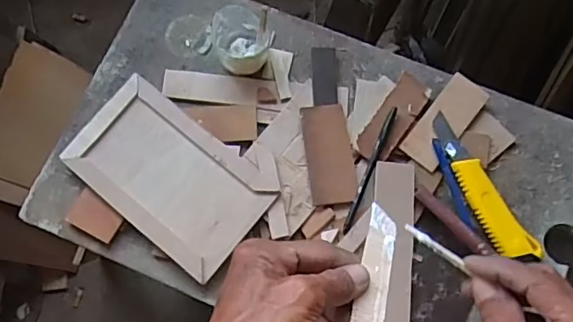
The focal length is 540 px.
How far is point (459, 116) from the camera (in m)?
0.60
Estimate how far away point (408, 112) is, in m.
0.60
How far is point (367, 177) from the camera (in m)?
0.59
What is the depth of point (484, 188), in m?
0.57
